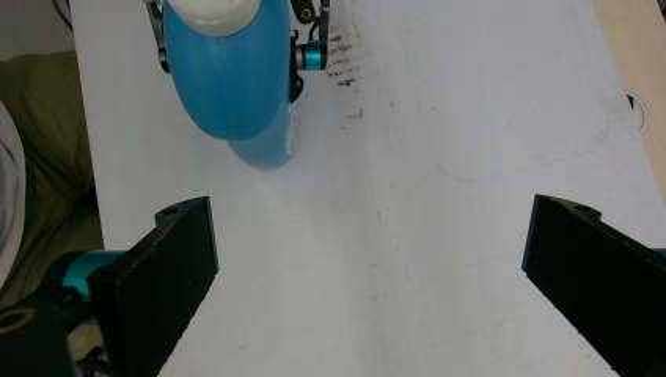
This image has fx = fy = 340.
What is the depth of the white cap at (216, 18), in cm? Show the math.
Actual span: about 2.6 cm
Edge pixels: (181, 18), (253, 18)
Apparent span = 253 - 181 = 72 px
Depth = focal length * actual span / apparent span = 340 * 2.6 / 72 = 12.3 cm
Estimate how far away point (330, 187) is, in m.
0.304
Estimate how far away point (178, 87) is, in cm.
15.2
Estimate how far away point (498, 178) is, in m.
0.311
